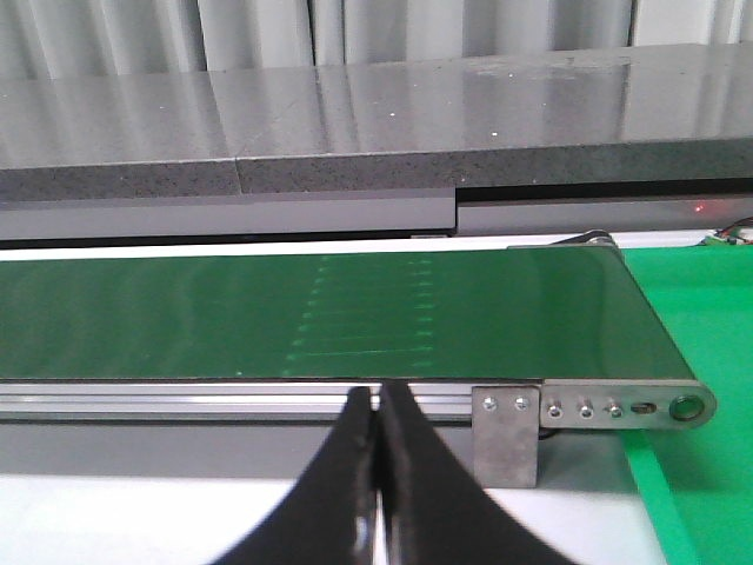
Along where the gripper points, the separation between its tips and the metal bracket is 155 mm.
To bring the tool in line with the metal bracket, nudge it right.
